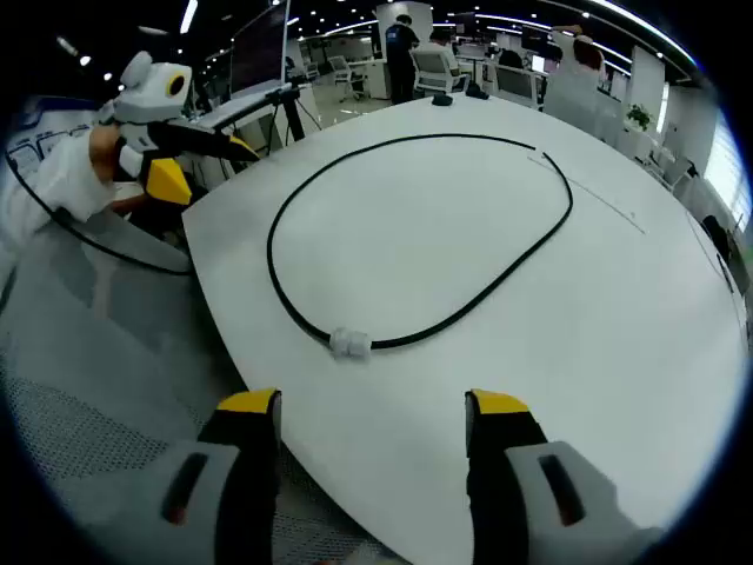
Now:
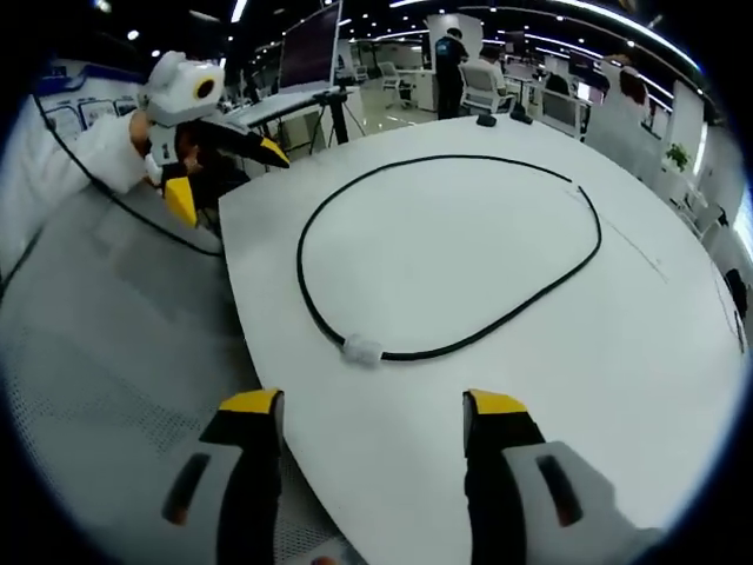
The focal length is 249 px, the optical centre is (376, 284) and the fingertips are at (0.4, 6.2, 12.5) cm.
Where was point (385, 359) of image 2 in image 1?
[375, 348]
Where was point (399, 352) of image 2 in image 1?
[387, 339]
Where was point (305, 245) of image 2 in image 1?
[274, 245]
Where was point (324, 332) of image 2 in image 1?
[307, 332]
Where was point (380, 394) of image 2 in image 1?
[374, 386]
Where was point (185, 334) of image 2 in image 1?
[163, 359]
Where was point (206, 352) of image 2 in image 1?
[185, 374]
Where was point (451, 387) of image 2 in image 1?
[442, 368]
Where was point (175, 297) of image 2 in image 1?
[149, 321]
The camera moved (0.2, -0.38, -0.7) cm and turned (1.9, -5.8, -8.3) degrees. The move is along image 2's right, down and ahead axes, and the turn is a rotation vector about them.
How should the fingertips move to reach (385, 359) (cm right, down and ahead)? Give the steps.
Same point in image 1: (375, 348)
Lens distortion: small
Without the rotation = (375, 348) rotated by (-1.9, 5.8, 8.3) degrees = (390, 358)
Parallax in x = 390 - 385 = 5 px, too small to triangulate
Estimated depth ≈ 20.5 cm
Right of the camera ≈ 0.8 cm
Down from the camera ≈ 6.4 cm
From the fingertips = (right, down, depth) - fingertips = (0.8, 6.4, 20.5) - (0.4, 6.2, 12.5) = (0.4, 0.2, 8.0) cm
Would the fingertips close on that exact spot? no
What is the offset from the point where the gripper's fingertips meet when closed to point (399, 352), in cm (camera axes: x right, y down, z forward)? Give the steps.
Same point in image 1: (387, 339)
Lens distortion: small
Without the rotation = (387, 339) rotated by (-1.9, 5.8, 8.3) degrees = (404, 351)
Parallax in x = 404 - 399 = 5 px, too small to triangulate
Estimated depth ≈ 20.8 cm
Right of the camera ≈ 2.0 cm
Down from the camera ≈ 5.9 cm
From the fingertips = (right, down, depth) - fingertips = (2.0, 5.9, 20.8) - (0.4, 6.2, 12.5) = (1.6, -0.3, 8.3) cm
Would the fingertips close on that exact spot? no
